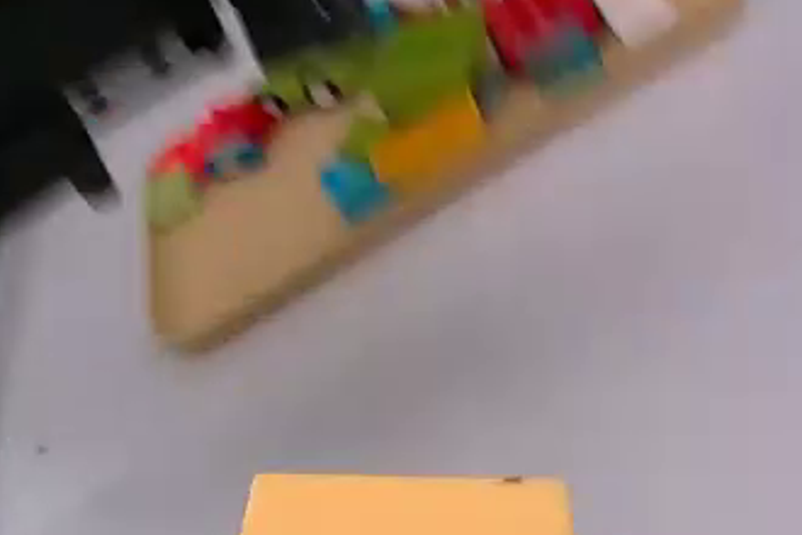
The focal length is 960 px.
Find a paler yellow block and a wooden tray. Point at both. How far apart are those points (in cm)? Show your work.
Paler yellow block: pixel (411, 154), depth ≈ 51.2 cm
Wooden tray: pixel (266, 239), depth ≈ 57.7 cm
Offset across the image ≈ 9.8 cm
Depth offset = 57.7 − 51.2 = 6.5 cm
Total distance = √(offset across the image² + depth offset²) = √(9.8² + 6.5²) = 11.8 cm
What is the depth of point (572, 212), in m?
0.451
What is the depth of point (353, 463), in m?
0.405
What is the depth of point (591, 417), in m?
0.359
